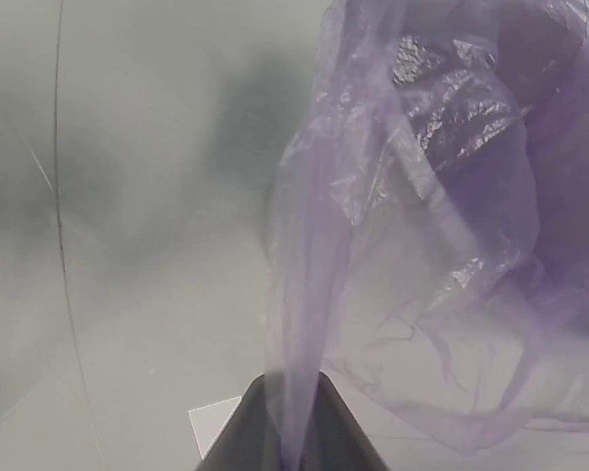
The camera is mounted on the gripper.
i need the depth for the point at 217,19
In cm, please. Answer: The point at 217,19 lies at roughly 37.4 centimetres from the camera.
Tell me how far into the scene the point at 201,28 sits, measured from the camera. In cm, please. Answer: Relative to the camera, the point at 201,28 sits at a depth of 36.3 centimetres.
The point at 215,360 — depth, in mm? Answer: The point at 215,360 sits 291 millimetres from the camera.
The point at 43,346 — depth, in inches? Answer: The point at 43,346 has a depth from the camera of 9.7 inches.
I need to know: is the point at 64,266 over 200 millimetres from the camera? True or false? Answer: True
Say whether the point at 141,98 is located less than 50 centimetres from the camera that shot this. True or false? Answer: True
